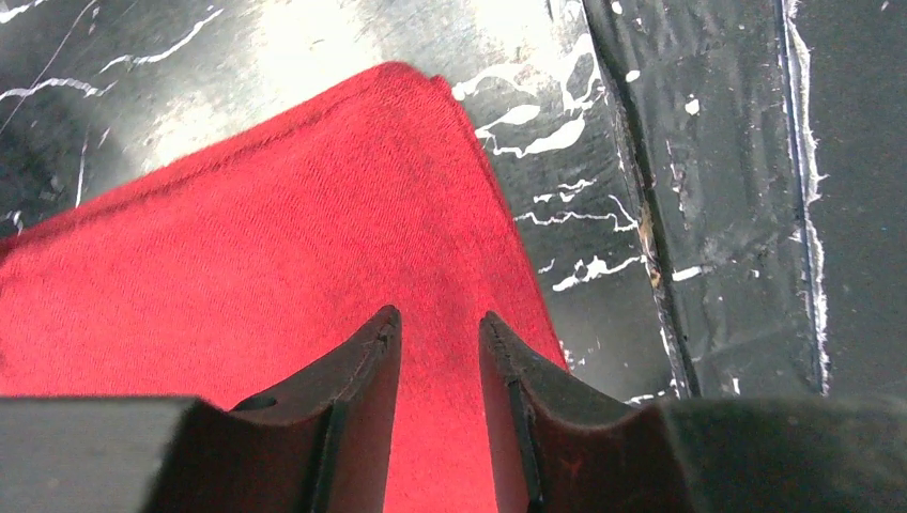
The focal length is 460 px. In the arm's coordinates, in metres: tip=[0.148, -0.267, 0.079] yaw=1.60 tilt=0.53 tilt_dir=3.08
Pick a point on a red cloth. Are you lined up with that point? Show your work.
Red cloth: at (194, 283)
Spot straight below the gripper: (433, 257)
Gap right in the image ≈ -0.104 m
Gap up in the image ≈ -0.010 m
Image right, in the arm's axes = (cos(yaw), sin(yaw)) = (cos(1.60), sin(1.60)) = (-0.029, 1.000)
Image up, in the arm's axes = (-sin(yaw), cos(yaw)) = (-1.000, -0.029)
Move = gap right × image right + gap up × image up = -0.104 × (-0.029, 1.000) + (-0.010) × (-1.000, -0.029) = (0.013, -0.104) m
Goal = tip + move = (0.148, -0.267) + (0.013, -0.104) = (0.161, -0.371) m
Distance to move = √(0.013² + (-0.104)²) = 0.105 m
Lined up (within 0.02 m)? 0.105 ≥ 0.02, so no
